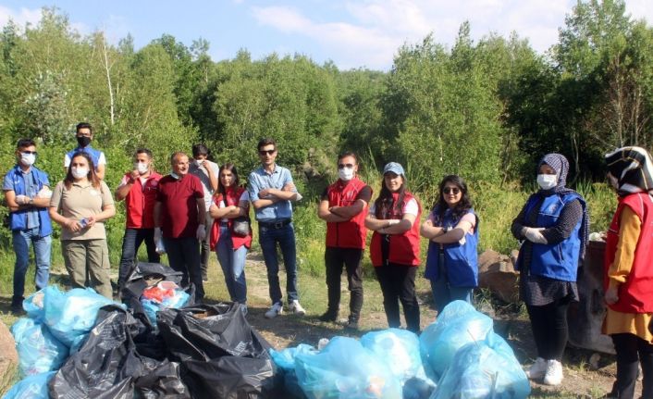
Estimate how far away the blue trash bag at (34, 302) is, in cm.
425.0
